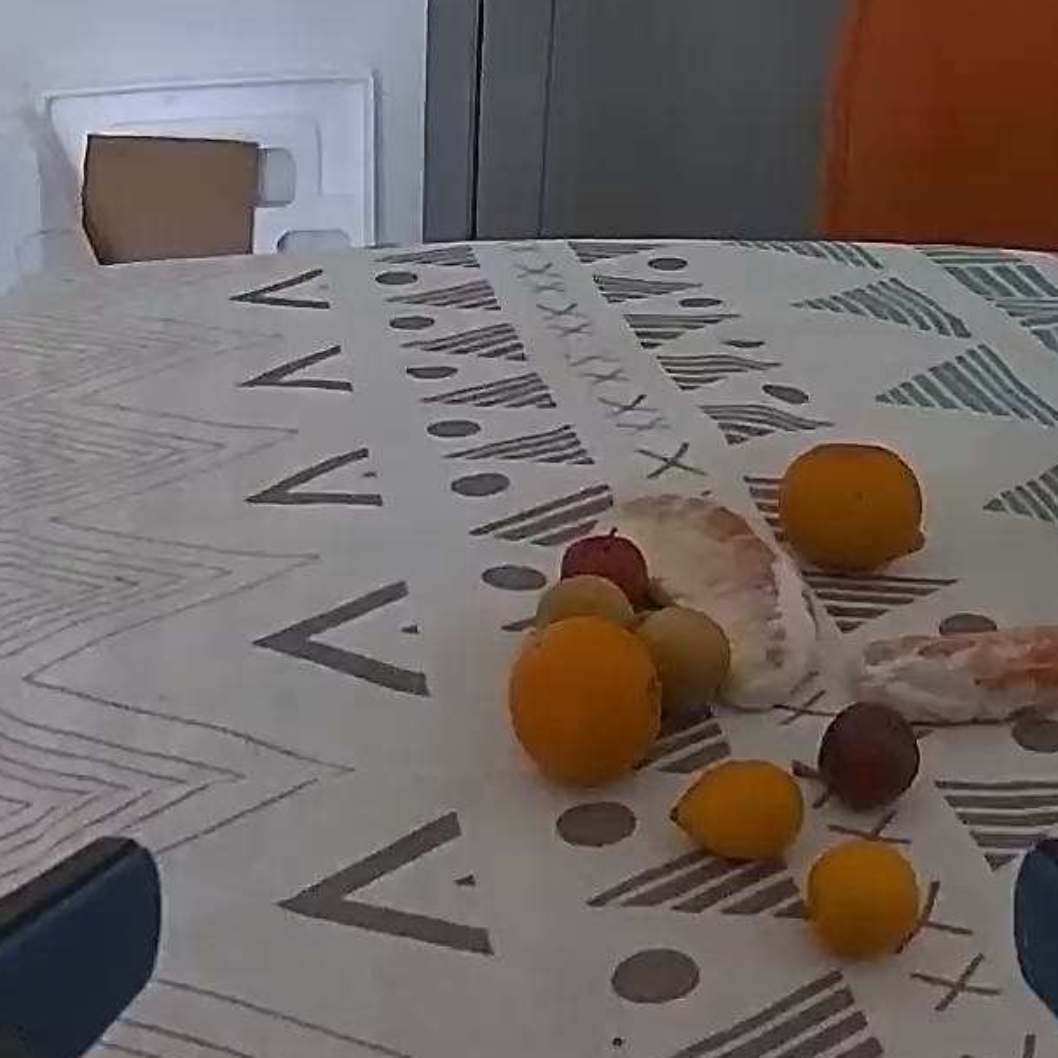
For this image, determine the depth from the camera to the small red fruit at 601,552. The small red fruit at 601,552 has a depth from the camera of 35.5cm.
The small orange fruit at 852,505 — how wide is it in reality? The width of the small orange fruit at 852,505 is 4.4cm.
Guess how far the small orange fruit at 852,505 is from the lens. The camera is separated from the small orange fruit at 852,505 by 37.6cm.
